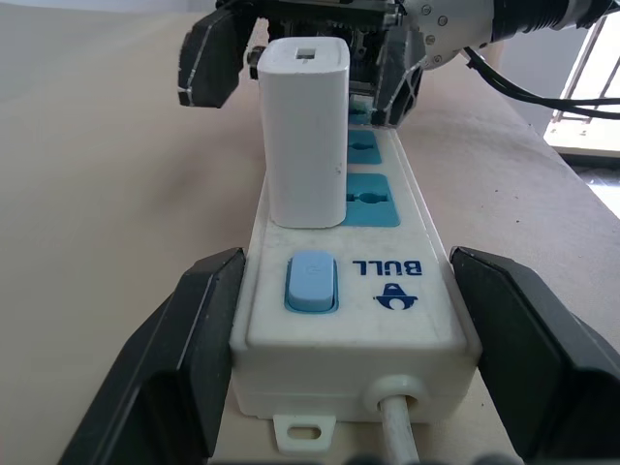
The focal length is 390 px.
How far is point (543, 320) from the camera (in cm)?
6.4
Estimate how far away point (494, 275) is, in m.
0.08
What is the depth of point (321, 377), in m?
0.09
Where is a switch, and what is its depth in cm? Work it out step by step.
Location: (311, 286)
Opposite edges: (288, 281), (336, 281)
Size in the image = 336 - 288 = 48 px
Real size ≈ 1.2 cm
Depth = focal length * real size / size in the image = 390 * 1.2 / 48 = 9.8 cm
